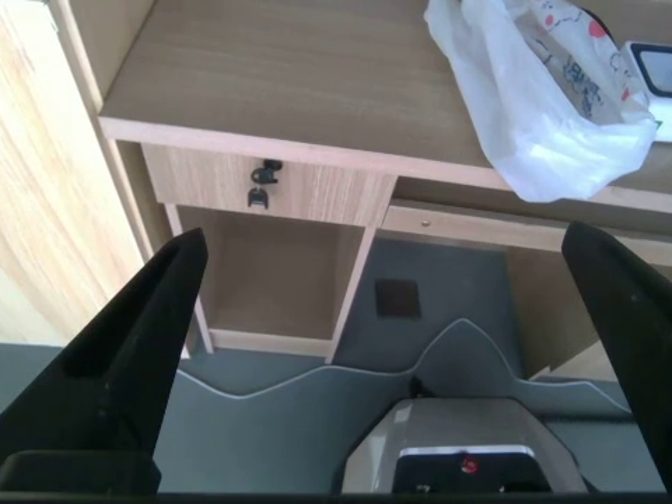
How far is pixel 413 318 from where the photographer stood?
3.779ft

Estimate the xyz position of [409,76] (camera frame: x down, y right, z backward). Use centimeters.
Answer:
(-22.0, 9.3, -57.2)

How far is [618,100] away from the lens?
0.468 m

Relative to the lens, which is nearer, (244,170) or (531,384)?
(244,170)

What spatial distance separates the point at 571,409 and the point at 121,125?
1138 mm

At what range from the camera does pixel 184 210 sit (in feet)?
2.155

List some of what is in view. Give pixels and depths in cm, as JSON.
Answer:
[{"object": "shopping bag", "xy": [543, 97], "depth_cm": 42.9}, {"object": "desk", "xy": [311, 84], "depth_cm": 53.5}, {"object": "key", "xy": [262, 179], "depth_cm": 51.6}]

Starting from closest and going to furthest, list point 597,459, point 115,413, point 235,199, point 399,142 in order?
point 115,413 < point 399,142 < point 235,199 < point 597,459

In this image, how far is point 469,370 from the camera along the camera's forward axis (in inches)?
43.15

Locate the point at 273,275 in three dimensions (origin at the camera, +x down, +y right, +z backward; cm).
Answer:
(5.5, -14.3, -104.1)

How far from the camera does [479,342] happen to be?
113.9 cm

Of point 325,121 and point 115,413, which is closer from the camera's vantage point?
point 115,413

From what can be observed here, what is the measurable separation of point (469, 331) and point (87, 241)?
89.2 centimetres

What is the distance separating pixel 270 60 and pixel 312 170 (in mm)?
148

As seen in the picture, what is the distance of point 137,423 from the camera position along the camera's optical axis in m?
0.093

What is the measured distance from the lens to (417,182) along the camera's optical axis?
1.931 feet

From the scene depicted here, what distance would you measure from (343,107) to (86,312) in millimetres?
601

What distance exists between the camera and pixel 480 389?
1085 mm
